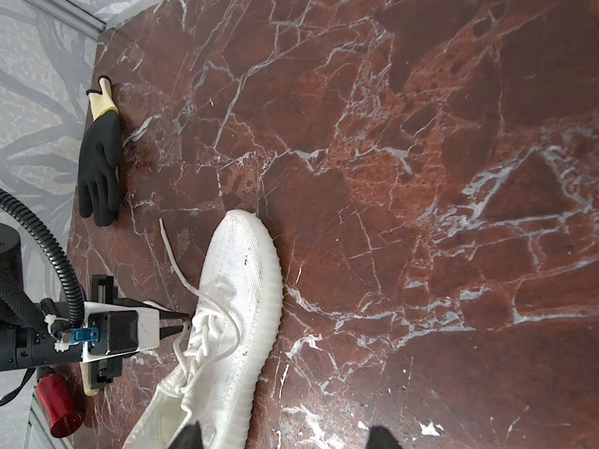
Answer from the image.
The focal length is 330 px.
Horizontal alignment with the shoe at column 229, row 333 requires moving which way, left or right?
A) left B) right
A)
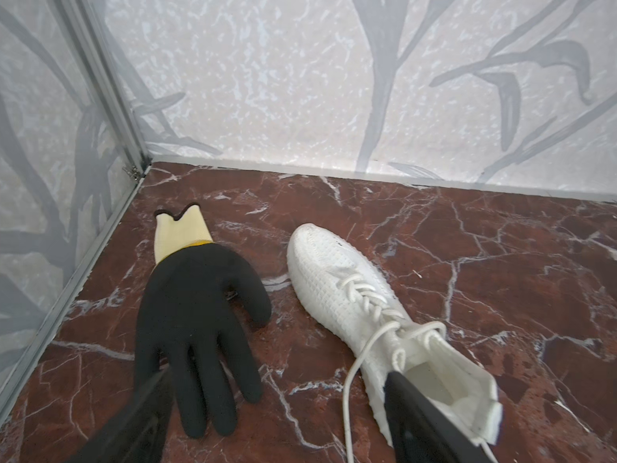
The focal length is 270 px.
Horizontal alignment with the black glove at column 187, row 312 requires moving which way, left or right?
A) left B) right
A)
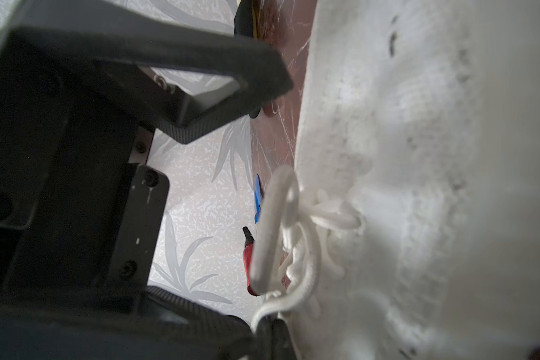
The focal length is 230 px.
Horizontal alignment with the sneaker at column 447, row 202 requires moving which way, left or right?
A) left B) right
B)
